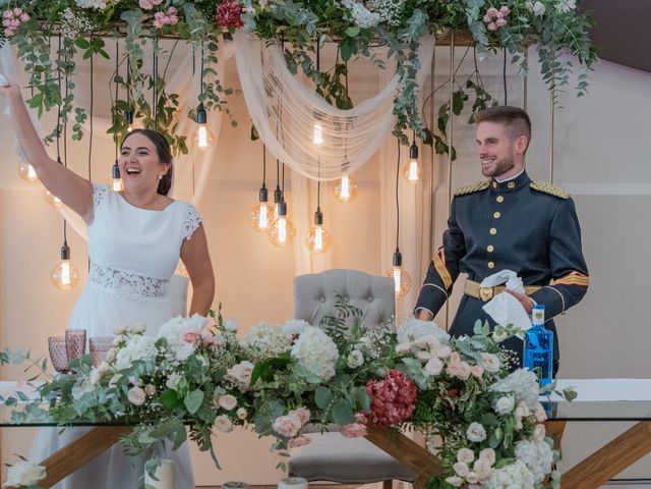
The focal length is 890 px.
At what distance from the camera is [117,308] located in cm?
291

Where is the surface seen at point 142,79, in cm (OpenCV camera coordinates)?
(-80, -72, 387)

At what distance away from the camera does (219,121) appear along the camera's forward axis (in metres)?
3.85

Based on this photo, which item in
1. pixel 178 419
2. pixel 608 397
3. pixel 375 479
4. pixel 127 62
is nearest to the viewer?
pixel 178 419

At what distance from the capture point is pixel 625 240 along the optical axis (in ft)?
14.4

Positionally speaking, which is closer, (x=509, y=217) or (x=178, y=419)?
(x=178, y=419)

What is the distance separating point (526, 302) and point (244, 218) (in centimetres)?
207

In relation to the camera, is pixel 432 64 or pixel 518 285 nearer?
pixel 518 285

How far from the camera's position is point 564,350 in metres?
4.37

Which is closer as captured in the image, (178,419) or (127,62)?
(178,419)

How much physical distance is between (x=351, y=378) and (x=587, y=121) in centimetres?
293

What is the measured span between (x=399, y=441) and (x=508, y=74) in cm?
274

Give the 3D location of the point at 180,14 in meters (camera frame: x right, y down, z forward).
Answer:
(-0.57, -0.90, 3.46)

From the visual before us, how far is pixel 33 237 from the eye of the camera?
425 centimetres

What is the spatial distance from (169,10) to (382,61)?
867 mm

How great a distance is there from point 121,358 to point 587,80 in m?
3.24

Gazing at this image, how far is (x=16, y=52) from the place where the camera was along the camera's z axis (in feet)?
12.3

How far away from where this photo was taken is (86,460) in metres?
2.02

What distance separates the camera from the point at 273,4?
11.1 ft

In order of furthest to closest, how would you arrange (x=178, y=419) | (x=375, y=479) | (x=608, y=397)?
(x=375, y=479) > (x=608, y=397) > (x=178, y=419)

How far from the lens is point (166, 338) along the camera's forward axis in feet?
6.24

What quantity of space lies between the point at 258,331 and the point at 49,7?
2044 mm

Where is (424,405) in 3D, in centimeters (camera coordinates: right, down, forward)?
(22, 35, 194)
